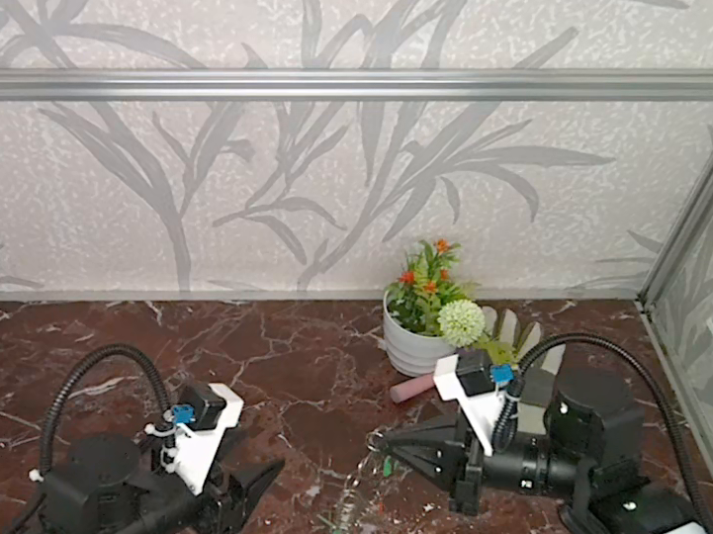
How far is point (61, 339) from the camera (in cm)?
119.2
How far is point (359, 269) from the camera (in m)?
1.247
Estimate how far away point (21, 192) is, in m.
1.128
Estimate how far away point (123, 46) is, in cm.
95.1
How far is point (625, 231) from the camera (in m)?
1.198
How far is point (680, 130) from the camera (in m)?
1.055
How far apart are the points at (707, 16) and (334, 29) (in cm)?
47.3
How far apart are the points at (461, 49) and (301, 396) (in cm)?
53.0
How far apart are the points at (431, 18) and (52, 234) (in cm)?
66.2
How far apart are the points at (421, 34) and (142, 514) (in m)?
0.714
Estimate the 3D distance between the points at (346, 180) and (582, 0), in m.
0.387
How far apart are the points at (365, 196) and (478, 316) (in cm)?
28.3
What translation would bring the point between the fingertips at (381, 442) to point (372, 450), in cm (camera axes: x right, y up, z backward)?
-0.8, -0.9, -1.0
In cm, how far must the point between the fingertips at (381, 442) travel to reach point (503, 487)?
12.2
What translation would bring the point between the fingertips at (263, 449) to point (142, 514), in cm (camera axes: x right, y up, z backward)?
-9.9, -4.1, 10.9
